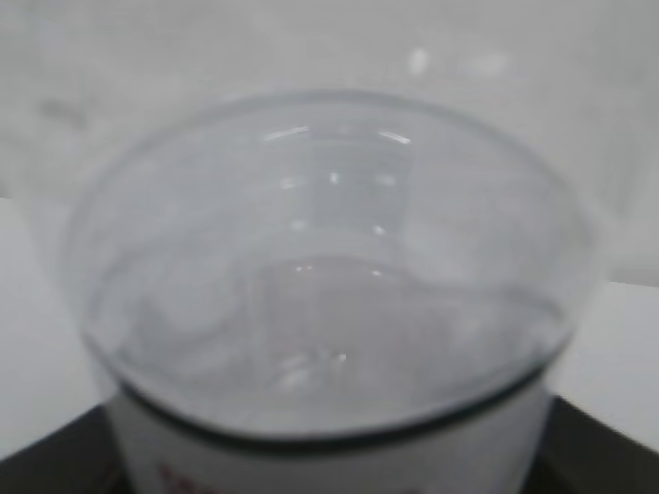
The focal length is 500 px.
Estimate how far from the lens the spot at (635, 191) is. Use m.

approximately 0.285 m

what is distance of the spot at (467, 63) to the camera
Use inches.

approximately 10.5 in

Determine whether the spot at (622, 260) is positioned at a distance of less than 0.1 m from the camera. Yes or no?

no

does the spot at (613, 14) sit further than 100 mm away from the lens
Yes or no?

yes

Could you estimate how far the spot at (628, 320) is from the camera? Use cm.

approximately 25.6 cm

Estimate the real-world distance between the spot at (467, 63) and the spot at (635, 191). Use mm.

approximately 120 mm

